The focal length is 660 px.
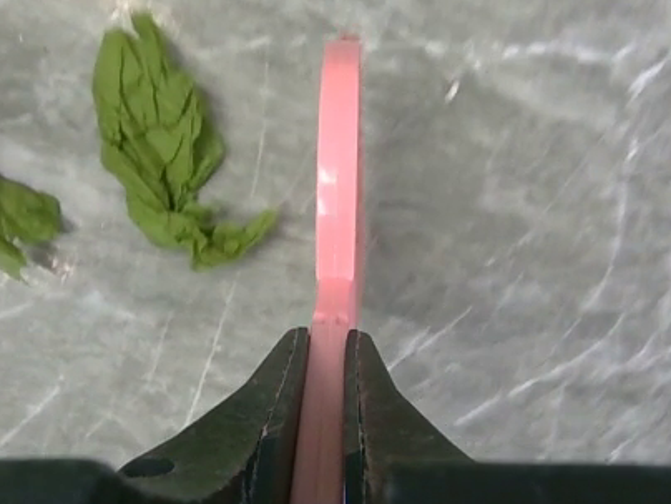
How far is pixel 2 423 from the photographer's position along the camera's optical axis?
29.5 cm

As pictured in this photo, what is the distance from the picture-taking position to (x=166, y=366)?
0.30 metres

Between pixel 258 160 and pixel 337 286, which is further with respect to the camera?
pixel 258 160

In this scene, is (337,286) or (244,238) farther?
(244,238)

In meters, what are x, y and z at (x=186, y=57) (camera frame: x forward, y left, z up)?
(0.281, 0.063, 0.083)

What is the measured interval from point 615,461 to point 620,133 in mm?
164

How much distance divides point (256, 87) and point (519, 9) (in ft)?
0.40

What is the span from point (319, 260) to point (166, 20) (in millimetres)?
172

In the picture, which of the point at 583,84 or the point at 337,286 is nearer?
the point at 337,286

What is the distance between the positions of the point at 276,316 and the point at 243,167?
0.07m

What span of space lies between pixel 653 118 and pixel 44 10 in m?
0.28

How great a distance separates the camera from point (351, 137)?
0.518ft

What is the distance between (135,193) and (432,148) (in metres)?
0.13

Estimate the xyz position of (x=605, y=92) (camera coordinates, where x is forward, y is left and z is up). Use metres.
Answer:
(0.299, -0.125, 0.074)

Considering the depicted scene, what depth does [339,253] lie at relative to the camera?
0.503 ft

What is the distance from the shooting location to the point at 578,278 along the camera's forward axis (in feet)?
1.02

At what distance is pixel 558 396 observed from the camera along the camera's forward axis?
318 mm

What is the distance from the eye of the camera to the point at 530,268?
308 millimetres

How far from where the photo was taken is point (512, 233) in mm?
304

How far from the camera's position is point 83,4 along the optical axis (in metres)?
0.27

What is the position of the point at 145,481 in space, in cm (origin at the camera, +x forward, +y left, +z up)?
(6.5, 1.9, -2.3)
